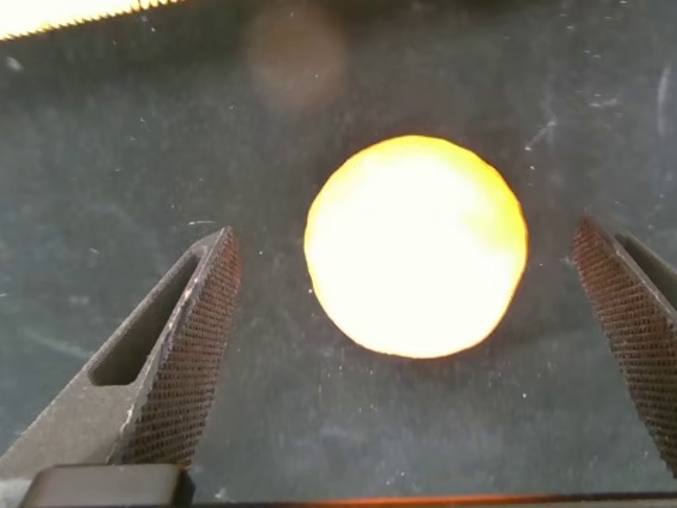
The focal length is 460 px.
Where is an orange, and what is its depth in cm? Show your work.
Pixel: (416, 239)
Edges: (370, 349), (457, 145)
Size in pixels = √((457 − 370)² + (349 − 145)²) = 222 px
Actual size ≈ 6.9 cm
Depth = focal length × actual size / size in pixels = 460 × 6.9 / 222 = 14.3 cm
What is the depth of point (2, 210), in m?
0.175
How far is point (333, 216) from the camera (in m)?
0.135
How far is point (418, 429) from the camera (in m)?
0.213
